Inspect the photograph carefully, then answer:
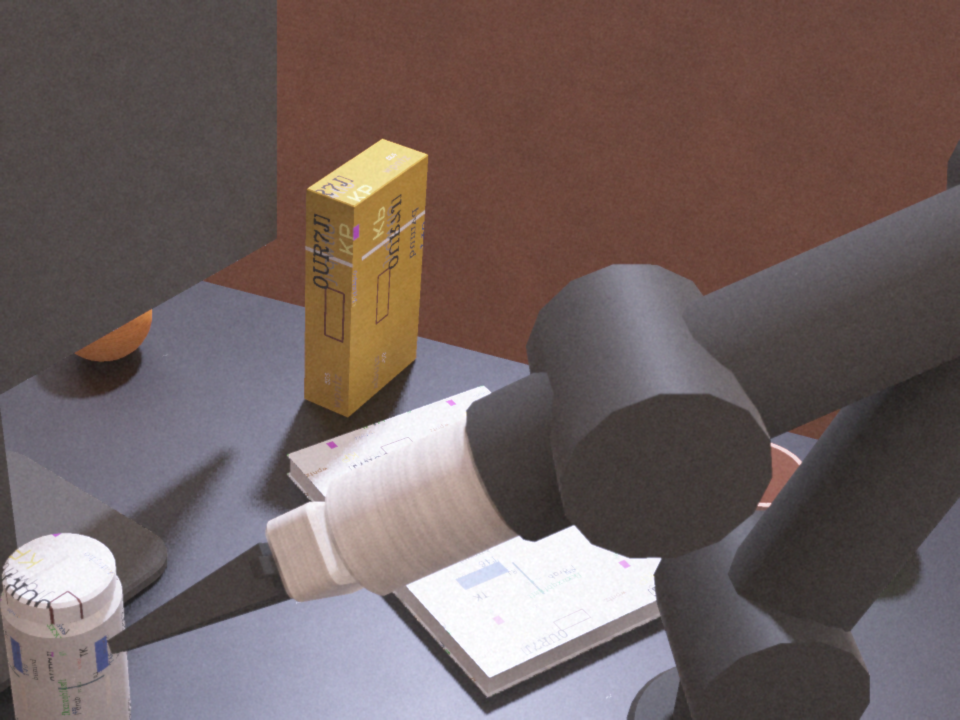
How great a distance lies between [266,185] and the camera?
3.490 ft

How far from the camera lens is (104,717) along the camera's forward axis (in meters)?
0.861

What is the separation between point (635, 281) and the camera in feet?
2.319

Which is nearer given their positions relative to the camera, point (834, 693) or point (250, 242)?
point (834, 693)

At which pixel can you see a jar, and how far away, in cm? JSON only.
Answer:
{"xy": [64, 630], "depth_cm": 81.6}

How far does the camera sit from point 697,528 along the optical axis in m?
0.683

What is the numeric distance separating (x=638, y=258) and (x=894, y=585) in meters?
0.576

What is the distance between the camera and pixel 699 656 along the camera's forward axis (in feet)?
2.610

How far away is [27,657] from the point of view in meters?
0.826

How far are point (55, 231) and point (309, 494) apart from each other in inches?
10.06

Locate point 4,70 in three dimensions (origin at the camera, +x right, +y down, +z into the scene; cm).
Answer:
(-24.7, -15.1, 84.0)

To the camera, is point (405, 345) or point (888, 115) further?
point (888, 115)

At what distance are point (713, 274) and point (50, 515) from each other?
0.731 meters

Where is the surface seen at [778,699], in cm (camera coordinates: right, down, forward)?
(14.7, 16.7, 79.3)

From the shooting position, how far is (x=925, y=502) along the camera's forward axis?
0.748m

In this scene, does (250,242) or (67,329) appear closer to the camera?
(67,329)

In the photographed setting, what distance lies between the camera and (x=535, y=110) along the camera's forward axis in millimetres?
1501

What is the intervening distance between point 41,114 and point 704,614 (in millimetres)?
441
